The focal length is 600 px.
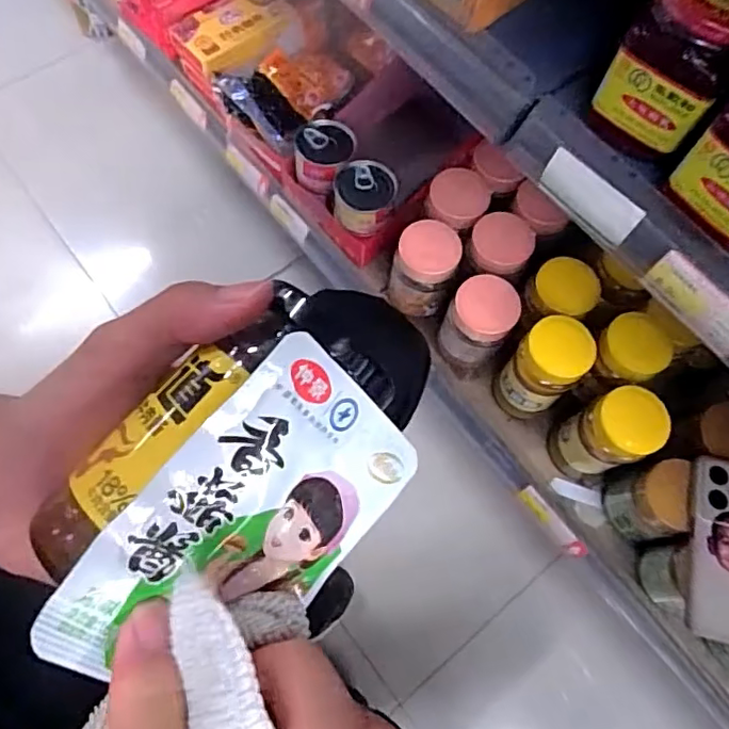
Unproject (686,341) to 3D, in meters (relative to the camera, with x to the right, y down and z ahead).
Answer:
(0.342, -0.024, 0.641)

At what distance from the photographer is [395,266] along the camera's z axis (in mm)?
702

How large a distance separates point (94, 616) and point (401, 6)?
0.499 m

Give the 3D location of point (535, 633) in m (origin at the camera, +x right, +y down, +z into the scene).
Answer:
(0.241, 0.379, 0.850)

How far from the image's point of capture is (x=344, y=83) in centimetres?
83.4

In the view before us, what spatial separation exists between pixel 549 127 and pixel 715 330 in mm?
187

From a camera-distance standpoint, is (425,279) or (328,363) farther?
(425,279)

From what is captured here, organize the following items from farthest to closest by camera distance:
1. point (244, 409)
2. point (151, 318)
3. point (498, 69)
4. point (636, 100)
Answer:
point (498, 69)
point (636, 100)
point (151, 318)
point (244, 409)

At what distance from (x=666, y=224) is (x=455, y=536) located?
595 mm

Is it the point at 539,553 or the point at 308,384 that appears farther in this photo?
the point at 539,553

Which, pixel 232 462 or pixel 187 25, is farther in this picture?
pixel 187 25

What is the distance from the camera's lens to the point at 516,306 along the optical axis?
659 mm

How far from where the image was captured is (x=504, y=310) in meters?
0.659

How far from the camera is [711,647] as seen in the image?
0.636 meters

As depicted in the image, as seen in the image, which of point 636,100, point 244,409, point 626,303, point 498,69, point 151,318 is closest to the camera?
point 244,409

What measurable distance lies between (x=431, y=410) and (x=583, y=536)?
30.4 centimetres

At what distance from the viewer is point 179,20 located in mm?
802

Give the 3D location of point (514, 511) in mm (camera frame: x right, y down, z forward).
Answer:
(220, 215, 886)

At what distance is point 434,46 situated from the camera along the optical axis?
0.485 m

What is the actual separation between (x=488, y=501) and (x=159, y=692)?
2.635 ft

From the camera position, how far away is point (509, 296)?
0.661 meters

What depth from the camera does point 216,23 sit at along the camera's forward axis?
81.3cm

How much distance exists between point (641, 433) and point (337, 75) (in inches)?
24.34
